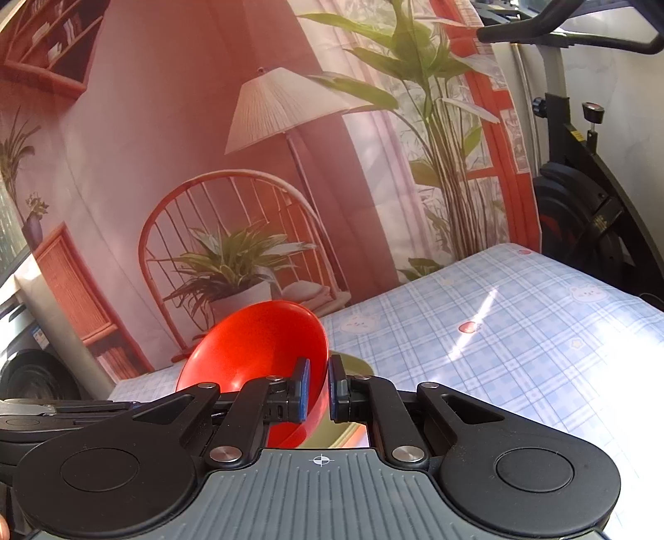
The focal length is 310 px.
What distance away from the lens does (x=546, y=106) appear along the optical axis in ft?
1.577

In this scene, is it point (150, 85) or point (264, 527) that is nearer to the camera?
point (264, 527)

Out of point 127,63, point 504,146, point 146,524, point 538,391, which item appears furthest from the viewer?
point 504,146

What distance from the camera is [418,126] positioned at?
0.519 metres

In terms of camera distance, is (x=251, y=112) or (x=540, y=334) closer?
(x=540, y=334)

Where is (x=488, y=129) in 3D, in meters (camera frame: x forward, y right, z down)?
(0.518, 0.356, -0.336)

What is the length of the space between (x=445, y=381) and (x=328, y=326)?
244mm

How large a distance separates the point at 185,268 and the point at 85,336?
406mm

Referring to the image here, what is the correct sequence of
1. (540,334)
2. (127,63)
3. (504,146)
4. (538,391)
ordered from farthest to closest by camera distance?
(504,146) → (127,63) → (540,334) → (538,391)

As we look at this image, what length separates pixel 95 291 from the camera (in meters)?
0.620

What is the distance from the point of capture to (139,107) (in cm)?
46.1

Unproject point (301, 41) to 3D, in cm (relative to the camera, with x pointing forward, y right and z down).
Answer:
(43.4, -3.3, -45.5)

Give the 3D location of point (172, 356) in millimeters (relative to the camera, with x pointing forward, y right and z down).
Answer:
(714, -373, 168)

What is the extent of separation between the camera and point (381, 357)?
396 millimetres

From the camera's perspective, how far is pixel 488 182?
56.1 cm

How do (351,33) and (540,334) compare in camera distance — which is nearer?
(540,334)

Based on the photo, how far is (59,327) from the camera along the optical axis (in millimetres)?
1076

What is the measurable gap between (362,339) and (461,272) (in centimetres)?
21.2

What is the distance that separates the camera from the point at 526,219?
1.945ft

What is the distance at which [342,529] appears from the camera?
0.038m

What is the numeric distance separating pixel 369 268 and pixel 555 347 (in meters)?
0.428

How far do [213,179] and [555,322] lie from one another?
0.603 meters

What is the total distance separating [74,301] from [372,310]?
29.01 inches
